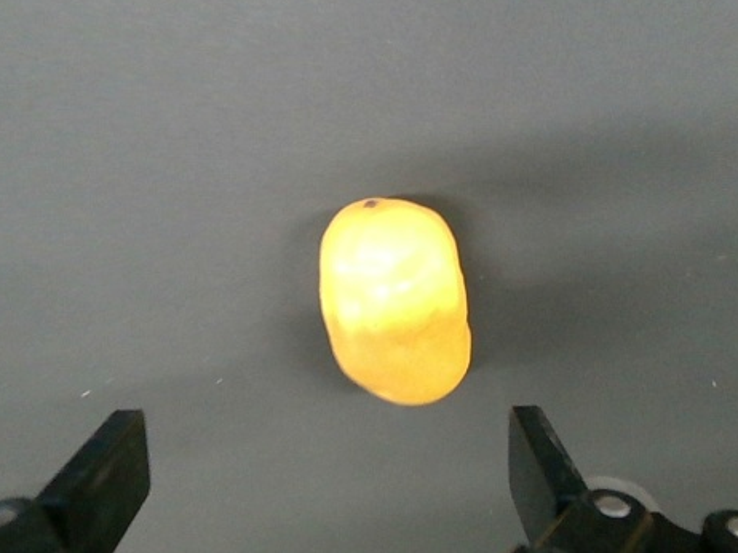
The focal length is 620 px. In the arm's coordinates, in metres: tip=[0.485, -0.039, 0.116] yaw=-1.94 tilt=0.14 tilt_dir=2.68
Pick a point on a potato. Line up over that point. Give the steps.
Potato: at (393, 299)
Spot straight below the gripper: (345, 328)
Error right in the image: about 0.018 m
Error up in the image: about 0.014 m
Image right, in the arm's axes = (cos(yaw), sin(yaw)) = (cos(-1.94), sin(-1.94)) = (-0.361, -0.933)
Image up, in the arm's axes = (-sin(yaw), cos(yaw)) = (0.933, -0.361)
Move = error right * image right + error up * image up = 0.018 * (-0.361, -0.933) + 0.014 * (0.933, -0.361) = (0.007, -0.022) m
New position = tip + move = (0.485, -0.039) + (0.007, -0.022) = (0.492, -0.061) m
Length of the move = sqrt(0.007^2 + (-0.022)^2) = 0.023 m
Already lined up (within 0.02 m)? 0.023 >= 0.02, so no
